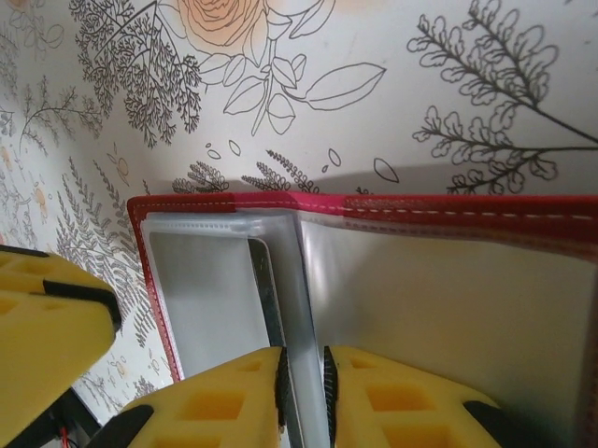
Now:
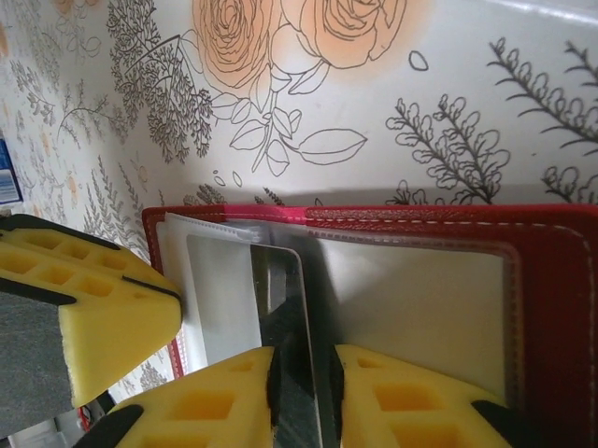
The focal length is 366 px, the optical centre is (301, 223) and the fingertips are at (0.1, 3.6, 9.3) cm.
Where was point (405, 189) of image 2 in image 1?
[435, 115]
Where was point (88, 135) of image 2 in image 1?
[55, 137]
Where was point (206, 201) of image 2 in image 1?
[199, 180]
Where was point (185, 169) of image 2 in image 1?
[172, 150]
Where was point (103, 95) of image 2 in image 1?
[70, 88]
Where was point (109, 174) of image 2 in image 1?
[83, 175]
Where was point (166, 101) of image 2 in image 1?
[145, 78]
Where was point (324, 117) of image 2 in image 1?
[333, 55]
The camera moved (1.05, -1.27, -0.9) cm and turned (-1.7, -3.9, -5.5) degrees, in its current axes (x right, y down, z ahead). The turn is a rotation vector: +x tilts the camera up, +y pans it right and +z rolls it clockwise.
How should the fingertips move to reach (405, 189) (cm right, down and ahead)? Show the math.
Match in image 1: (435, 115)
Lens distortion: small
Without the rotation = (435, 115) rotated by (1.7, 3.9, 5.5) degrees = (476, 115)
Shift in y = 115 − 189 = -74 px
Pixels from centre = 115 − 223 = -108 px
Depth = (focal length × move down − pixels from centre × move ahead) ÷ shift = (366 × (-1.27) − (-108) × (-0.9)) ÷ (-74) = (-464.82 − 97.2) ÷ (-74) = -562.02 ÷ (-74) = 7.6 cm
Right of the camera = (x − centre x) × depth ÷ focal length = (405 − 301) × 7.6 ÷ 366 = 2.2 cm
Down from the camera = (y − centre y) × depth ÷ focal length = (189 − 223) × 7.6 ÷ 366 = -0.7 cm
Offset = (right, down, depth) − fingertips = (2.2, -0.7, 7.6) − (0.1, 3.6, 9.3) = (2.1, -4.3, -1.7) cm
If I closed now, would that point be between the fingertips? no
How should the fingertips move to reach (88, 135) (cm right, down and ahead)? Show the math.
Match in image 1: (55, 137)
Lens distortion: small
Without the rotation = (55, 137) rotated by (1.7, 3.9, 5.5) degrees = (97, 108)
Shift in y = 108 − 135 = -27 px
Pixels from centre = 108 − 223 = -115 px
Depth = (focal length × move down − pixels from centre × move ahead) ÷ shift = (366 × (-1.27) − (-115) × (-0.9)) ÷ (-27) = (-464.82 − 103.5) ÷ (-27) = -568.32 ÷ (-27) = 21.0 cm
Right of the camera ≈ -12.4 cm
Down from the camera ≈ -5.1 cm
Offset = (right, down, depth) − fingertips = (-12.4, -5.1, 21.0) − (0.1, 3.6, 9.3) = (-12.5, -8.7, 11.7) cm
If I closed now, would that point be between the fingertips? no
